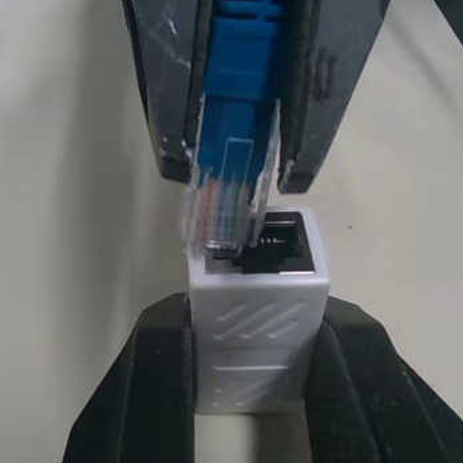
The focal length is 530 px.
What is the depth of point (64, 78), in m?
0.164
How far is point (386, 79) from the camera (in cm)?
18.4
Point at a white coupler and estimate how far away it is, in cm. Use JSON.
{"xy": [254, 327], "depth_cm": 8.0}
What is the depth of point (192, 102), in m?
0.061
